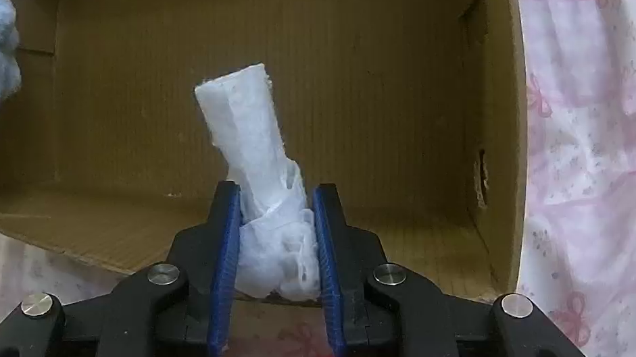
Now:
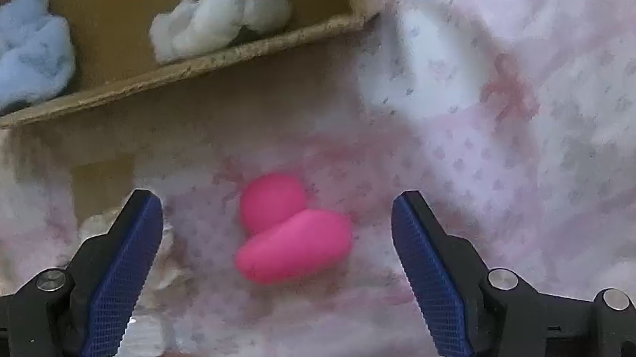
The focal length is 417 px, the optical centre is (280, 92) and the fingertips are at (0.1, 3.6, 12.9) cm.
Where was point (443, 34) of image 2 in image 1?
[532, 261]
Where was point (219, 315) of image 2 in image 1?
out of view
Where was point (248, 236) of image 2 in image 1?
out of view
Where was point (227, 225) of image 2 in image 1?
out of view
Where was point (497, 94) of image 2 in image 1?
[561, 321]
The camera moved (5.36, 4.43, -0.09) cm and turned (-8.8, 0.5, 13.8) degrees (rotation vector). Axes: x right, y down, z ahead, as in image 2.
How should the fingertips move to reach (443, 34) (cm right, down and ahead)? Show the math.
Match in image 1: (532, 261)
Lens distortion: too large to triangulate
Depth by eye: about 15.1 cm
Right of the camera: about 6.3 cm
Down from the camera: about -2.2 cm
Offset = (right, down, depth) - fingertips = (6.3, -2.2, 15.1) - (0.1, 3.6, 12.9) = (6.2, -5.8, 2.2) cm
Between the fingers? no
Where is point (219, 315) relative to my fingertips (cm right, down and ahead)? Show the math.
Match in image 1: out of view, so can't triangulate
Depth by eye: about 17.2 cm
Right of the camera: about -2.8 cm
Down from the camera: about 10.4 cm
Offset = (right, down, depth) - fingertips = (-2.8, 10.4, 17.2) - (0.1, 3.6, 12.9) = (-2.9, 6.8, 4.3) cm
Between the fingers? no
